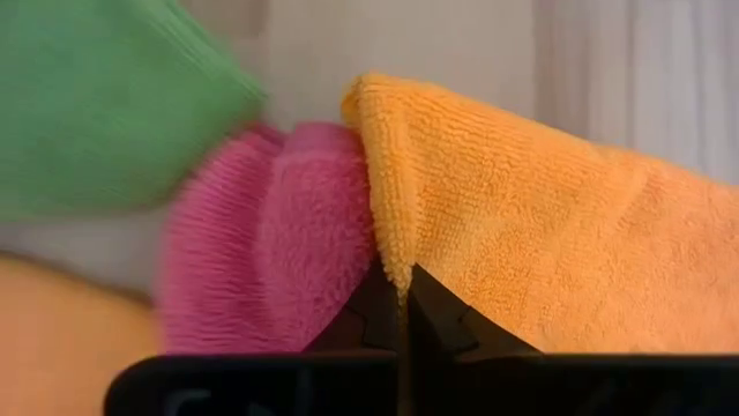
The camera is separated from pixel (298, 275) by 10.8 cm.
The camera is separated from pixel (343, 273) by 10.4 cm.
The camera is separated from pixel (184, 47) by 10.5 cm.
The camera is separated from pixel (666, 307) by 16.2 cm.
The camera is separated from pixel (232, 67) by 11.1 cm.
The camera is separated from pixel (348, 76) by 13.9 cm.
